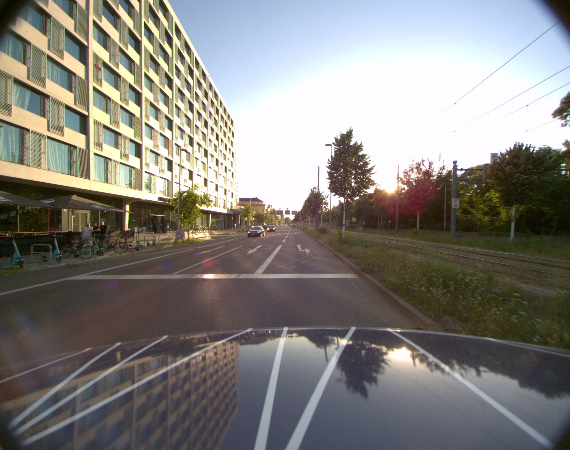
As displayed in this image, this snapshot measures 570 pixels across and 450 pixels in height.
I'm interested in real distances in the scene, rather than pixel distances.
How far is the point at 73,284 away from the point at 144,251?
821 centimetres

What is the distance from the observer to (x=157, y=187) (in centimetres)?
2496

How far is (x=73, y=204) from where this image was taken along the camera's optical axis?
13264 mm

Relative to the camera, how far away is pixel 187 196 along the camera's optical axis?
18274 millimetres

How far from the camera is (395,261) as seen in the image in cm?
778

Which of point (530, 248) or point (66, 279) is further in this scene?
point (530, 248)

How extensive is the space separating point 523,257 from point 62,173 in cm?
2945

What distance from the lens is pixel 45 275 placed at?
7.43 metres

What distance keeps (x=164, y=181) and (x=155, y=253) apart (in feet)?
54.5

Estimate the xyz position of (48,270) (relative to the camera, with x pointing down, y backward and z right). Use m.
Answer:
(1.75, -8.09, -9.61)

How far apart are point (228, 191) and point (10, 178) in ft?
133

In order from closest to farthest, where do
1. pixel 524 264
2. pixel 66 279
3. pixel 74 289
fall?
pixel 74 289, pixel 66 279, pixel 524 264

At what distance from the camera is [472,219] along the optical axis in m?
28.7

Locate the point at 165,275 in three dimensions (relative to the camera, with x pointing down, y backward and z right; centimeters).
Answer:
(170, -699, -423)

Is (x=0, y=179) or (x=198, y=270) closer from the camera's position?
(x=198, y=270)

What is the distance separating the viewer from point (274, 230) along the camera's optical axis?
4615 cm

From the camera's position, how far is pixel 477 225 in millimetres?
28406

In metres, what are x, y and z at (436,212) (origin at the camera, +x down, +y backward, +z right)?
(-2.71, -36.64, 27.56)

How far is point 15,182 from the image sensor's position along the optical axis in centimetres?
1301

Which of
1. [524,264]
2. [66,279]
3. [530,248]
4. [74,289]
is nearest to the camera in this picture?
[74,289]

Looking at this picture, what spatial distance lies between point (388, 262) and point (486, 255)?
7287mm

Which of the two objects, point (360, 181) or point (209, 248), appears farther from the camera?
point (209, 248)

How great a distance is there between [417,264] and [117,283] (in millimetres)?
9657
